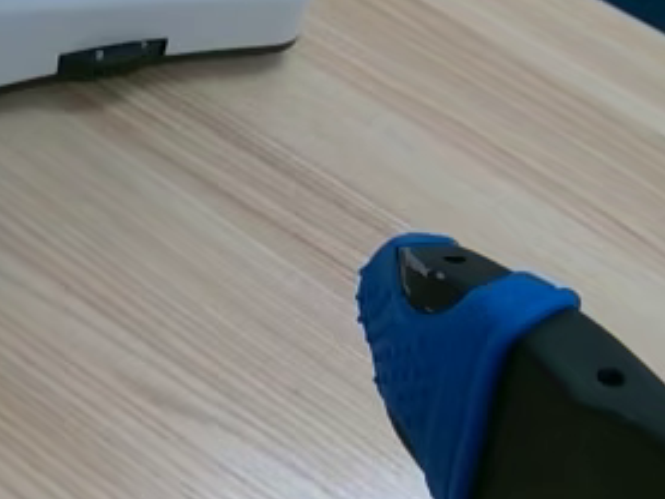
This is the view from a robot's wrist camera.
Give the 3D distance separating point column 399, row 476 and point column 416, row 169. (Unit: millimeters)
131 millimeters
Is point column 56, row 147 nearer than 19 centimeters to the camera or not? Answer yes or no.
no
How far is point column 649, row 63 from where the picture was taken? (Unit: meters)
0.464 meters
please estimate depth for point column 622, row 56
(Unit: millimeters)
460 millimeters
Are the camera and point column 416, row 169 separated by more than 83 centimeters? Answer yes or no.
no
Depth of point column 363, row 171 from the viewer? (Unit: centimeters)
36.9 centimeters
